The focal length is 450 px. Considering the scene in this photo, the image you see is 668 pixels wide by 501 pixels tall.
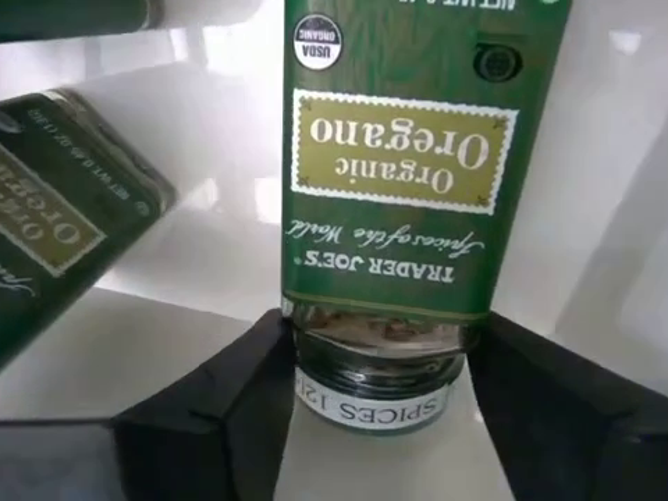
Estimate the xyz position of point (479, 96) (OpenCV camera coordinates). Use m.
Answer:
(0.022, -0.024, 0.069)

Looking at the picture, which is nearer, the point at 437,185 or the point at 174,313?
the point at 437,185

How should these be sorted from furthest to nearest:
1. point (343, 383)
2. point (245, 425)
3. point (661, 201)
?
point (661, 201) → point (343, 383) → point (245, 425)

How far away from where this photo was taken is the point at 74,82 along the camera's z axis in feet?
0.400

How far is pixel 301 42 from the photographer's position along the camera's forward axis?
0.069 metres

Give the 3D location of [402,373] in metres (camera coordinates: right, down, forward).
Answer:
(0.014, 0.025, 0.092)

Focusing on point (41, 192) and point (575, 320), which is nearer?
point (41, 192)

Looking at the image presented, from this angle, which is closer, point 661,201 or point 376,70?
point 376,70

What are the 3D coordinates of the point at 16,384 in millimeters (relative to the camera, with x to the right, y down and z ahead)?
(-87, 37, 122)

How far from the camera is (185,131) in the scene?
4.91 inches

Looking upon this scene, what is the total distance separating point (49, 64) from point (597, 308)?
166mm

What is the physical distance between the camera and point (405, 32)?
2.60 inches

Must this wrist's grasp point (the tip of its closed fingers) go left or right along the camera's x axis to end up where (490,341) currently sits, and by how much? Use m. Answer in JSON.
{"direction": "right", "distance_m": 0.020}

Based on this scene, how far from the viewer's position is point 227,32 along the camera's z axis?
0.111 metres

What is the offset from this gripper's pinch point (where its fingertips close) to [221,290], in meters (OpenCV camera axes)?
(-0.048, -0.007, 0.040)

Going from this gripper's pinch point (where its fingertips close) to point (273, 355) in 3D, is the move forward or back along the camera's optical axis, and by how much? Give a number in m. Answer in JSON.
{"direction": "back", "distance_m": 0.028}

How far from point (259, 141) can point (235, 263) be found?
4.1 cm

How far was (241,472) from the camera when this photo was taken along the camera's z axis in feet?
0.216

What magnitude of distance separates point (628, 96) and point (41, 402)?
16.8cm

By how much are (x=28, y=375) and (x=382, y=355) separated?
0.338 feet

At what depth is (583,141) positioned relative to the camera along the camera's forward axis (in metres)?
0.112

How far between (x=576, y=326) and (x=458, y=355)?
0.196 feet

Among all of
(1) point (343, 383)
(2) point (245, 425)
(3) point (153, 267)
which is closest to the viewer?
(2) point (245, 425)

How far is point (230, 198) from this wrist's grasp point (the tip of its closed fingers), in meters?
0.059

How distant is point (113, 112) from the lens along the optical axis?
0.408 ft

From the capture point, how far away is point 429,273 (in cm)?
8.3
